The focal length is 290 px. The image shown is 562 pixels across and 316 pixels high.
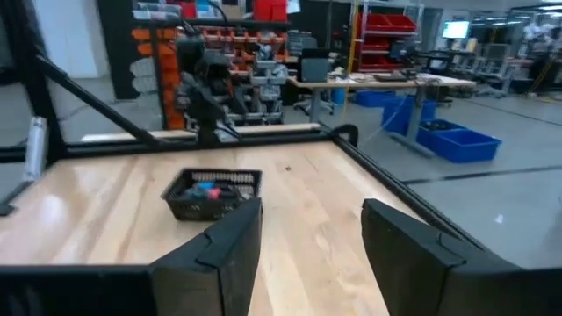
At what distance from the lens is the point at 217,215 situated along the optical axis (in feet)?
1.56

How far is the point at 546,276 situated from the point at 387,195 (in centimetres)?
56.9

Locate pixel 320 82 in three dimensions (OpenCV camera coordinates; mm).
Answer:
(314, -640, 2357)

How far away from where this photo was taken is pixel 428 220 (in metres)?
0.49

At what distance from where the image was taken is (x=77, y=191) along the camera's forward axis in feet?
1.81

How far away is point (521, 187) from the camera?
7.986ft

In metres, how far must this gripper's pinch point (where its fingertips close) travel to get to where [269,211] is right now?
0.41

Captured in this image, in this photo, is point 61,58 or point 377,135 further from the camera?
point 61,58

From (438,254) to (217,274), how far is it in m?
0.05

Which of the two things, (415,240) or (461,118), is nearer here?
(415,240)

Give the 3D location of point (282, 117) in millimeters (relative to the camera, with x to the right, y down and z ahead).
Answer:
(-1, -382, 2541)

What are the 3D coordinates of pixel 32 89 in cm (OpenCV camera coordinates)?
(-55.5, -15.8, 62.3)

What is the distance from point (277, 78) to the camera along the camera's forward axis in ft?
7.47

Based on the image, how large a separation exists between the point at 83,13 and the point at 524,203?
5792 millimetres

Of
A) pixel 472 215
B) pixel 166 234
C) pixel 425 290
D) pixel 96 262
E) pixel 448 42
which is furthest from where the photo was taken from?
pixel 448 42

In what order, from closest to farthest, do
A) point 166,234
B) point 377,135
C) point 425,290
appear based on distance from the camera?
point 425,290 → point 166,234 → point 377,135

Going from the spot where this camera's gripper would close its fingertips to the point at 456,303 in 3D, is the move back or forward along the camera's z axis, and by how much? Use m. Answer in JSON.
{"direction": "back", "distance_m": 0.053}

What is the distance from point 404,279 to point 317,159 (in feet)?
2.17

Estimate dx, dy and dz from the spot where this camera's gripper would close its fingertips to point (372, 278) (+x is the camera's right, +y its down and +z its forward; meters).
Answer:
(0.110, 0.141, 0.268)

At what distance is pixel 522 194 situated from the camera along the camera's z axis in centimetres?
232.7

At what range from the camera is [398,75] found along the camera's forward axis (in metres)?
2.75

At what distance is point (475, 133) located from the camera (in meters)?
3.04

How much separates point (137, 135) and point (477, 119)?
192.71 inches

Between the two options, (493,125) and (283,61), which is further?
(493,125)

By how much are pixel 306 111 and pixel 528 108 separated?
4.14 metres

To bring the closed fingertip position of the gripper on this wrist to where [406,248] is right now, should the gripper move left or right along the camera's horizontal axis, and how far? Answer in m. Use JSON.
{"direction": "right", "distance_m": 0.022}

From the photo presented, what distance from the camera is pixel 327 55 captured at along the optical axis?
2316mm
